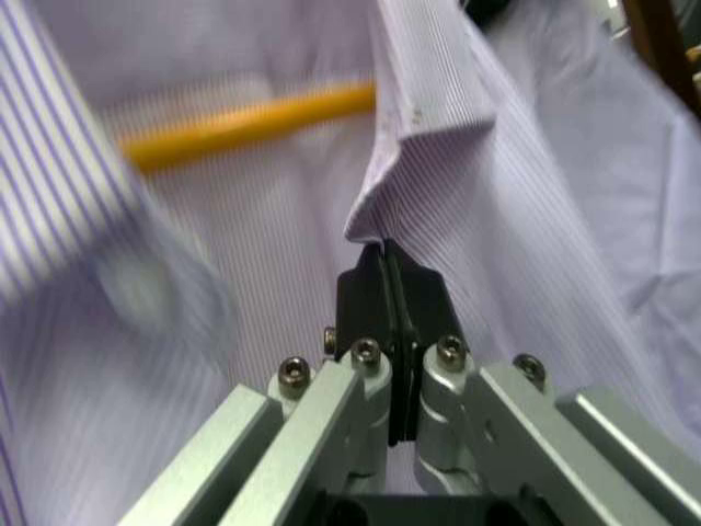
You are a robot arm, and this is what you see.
[request] So how far away from us is pixel x=671, y=53 in this picture? Report lengths in inches. No need to be exact. Leave out the unit.
[reply] 15
